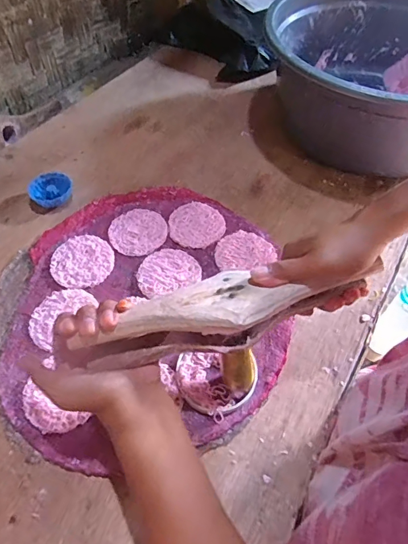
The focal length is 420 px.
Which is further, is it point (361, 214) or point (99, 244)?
point (99, 244)

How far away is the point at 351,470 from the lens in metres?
0.35

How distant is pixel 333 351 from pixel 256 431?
129 millimetres

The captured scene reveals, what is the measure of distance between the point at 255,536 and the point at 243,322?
0.19 metres

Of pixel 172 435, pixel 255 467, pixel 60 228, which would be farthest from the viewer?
pixel 60 228

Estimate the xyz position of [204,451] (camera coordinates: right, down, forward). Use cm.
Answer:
(0.1, 17.3, 44.2)

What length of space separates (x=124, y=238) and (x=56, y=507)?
1.026 ft

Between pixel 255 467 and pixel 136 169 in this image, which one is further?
pixel 136 169

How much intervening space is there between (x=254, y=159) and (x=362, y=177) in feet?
0.59

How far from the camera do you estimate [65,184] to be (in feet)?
2.08

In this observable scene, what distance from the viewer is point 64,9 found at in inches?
33.87

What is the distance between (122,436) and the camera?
366 mm

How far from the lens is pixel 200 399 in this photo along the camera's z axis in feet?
1.52

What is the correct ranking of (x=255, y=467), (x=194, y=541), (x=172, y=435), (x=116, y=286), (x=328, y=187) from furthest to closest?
(x=328, y=187) → (x=116, y=286) → (x=255, y=467) → (x=172, y=435) → (x=194, y=541)

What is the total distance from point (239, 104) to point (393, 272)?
0.44m

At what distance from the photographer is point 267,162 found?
0.70 meters

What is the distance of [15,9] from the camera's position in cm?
77.6

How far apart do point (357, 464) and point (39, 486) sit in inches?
11.29

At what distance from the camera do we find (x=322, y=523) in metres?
0.31

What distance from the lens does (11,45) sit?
812 mm

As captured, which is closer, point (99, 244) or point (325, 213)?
point (99, 244)

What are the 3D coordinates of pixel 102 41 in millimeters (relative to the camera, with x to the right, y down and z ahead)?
(-254, -581, 993)

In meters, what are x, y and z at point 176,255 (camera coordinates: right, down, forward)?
(-0.037, -0.026, 0.572)
